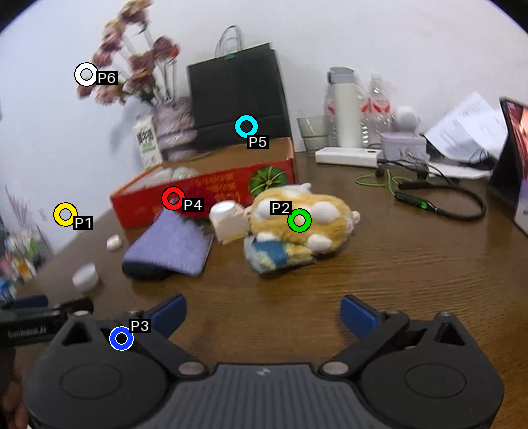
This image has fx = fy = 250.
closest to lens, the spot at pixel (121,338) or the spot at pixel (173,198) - The spot at pixel (121,338).
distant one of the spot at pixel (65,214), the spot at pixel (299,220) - The spot at pixel (65,214).
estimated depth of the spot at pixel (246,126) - 60.2 cm.
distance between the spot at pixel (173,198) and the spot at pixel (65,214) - 123.4 cm.
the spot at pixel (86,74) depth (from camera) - 64.5 cm.
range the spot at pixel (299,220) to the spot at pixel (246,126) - 47.6 cm.
